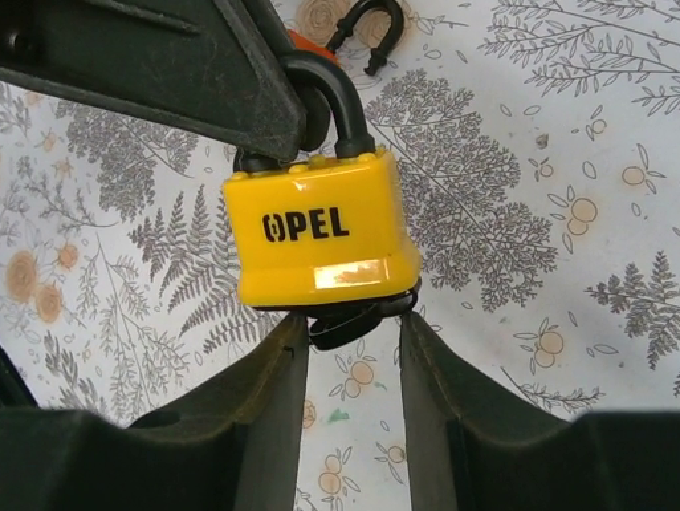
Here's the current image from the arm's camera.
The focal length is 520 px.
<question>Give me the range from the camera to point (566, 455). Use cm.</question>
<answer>Maybe 4 cm.</answer>
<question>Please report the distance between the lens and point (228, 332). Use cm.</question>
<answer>Close to 31 cm.</answer>
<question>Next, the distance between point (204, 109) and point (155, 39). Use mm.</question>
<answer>About 20 mm, straight-line.</answer>
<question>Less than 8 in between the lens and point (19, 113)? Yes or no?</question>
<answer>No.</answer>
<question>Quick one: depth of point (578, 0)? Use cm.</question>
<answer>23 cm.</answer>
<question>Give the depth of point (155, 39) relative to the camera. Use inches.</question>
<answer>The camera is 5 in from point (155, 39).</answer>
